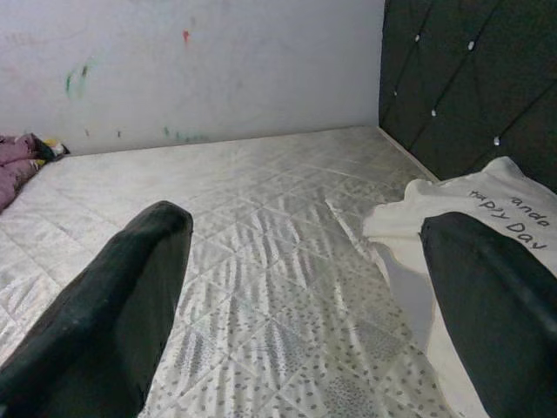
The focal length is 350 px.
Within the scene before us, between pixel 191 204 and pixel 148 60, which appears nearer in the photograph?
pixel 191 204

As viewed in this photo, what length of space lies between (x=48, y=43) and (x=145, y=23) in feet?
1.117

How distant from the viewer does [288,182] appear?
104.3 cm

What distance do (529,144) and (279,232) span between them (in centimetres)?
52.3

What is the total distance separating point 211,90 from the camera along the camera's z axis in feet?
4.306

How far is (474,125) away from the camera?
800mm

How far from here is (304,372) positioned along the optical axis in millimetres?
518

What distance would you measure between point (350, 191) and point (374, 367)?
53.0 centimetres

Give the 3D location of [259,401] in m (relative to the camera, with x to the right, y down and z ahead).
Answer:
(-0.025, 0.269, 0.483)

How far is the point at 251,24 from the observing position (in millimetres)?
1214

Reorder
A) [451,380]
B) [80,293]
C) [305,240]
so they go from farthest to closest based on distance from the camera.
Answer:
[305,240] → [451,380] → [80,293]

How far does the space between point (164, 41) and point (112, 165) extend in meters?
0.470

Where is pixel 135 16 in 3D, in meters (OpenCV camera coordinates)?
(-0.477, -0.632, 1.183)

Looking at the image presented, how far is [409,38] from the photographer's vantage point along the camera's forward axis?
1.048m

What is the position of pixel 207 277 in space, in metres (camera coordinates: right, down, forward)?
(-0.141, 0.145, 0.711)

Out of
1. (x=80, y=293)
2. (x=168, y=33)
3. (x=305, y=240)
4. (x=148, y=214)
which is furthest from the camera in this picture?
(x=168, y=33)

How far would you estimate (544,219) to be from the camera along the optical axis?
0.509 m

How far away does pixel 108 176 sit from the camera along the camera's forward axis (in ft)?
3.866

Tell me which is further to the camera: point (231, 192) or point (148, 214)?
point (231, 192)

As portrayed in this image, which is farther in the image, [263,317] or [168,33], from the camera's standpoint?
[168,33]

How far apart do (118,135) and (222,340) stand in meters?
1.070

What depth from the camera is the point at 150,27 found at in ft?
3.943

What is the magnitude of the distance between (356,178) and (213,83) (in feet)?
2.142
